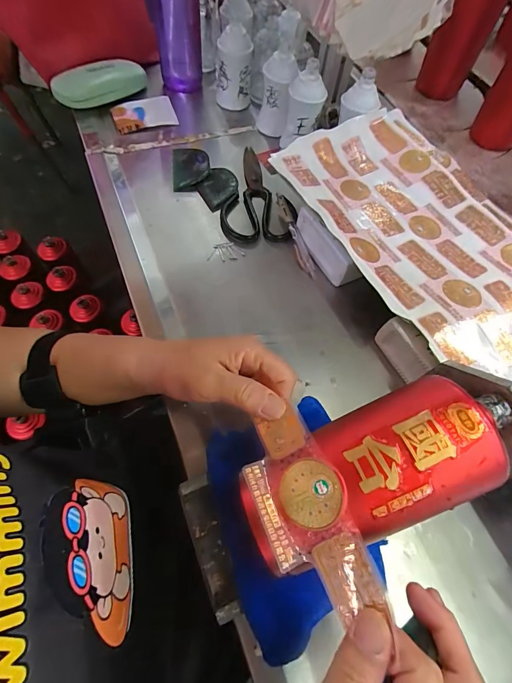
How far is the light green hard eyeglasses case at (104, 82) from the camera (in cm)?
54.3
